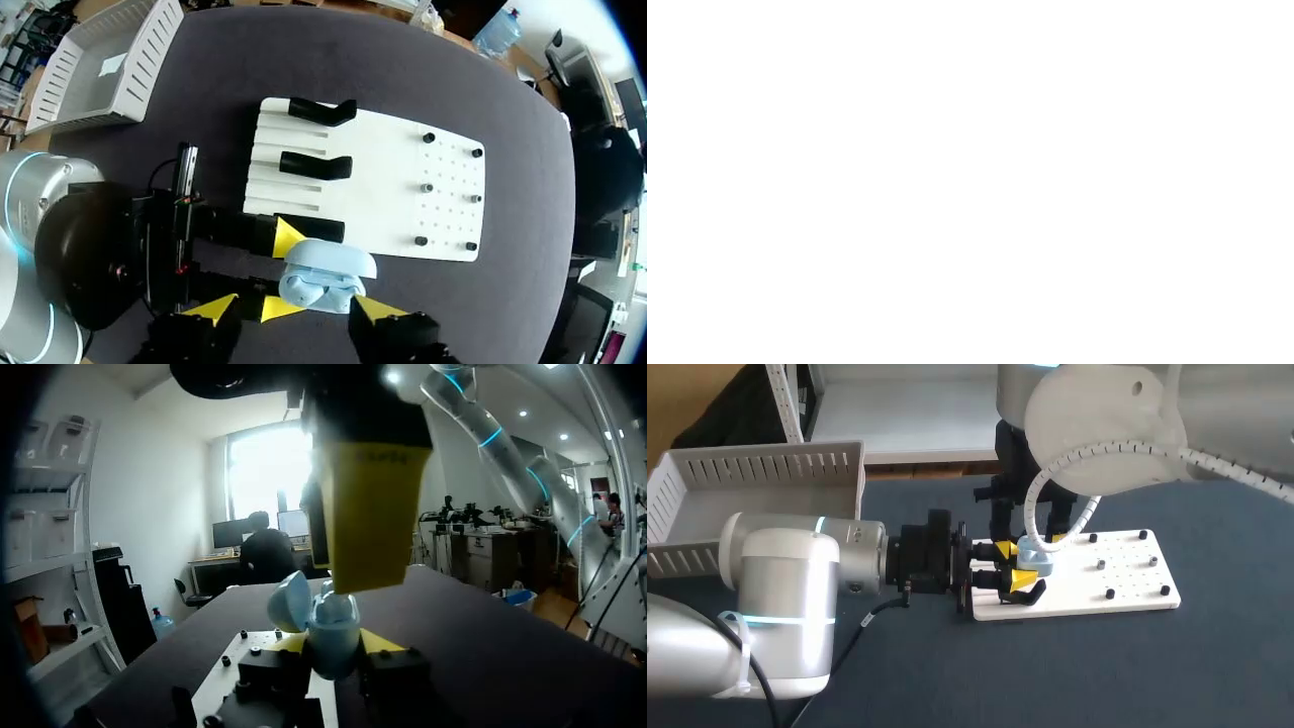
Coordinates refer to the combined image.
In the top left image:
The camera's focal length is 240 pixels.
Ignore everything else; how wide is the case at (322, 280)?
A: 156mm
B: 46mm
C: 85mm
B
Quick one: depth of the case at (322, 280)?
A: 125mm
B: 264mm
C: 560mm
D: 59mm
A
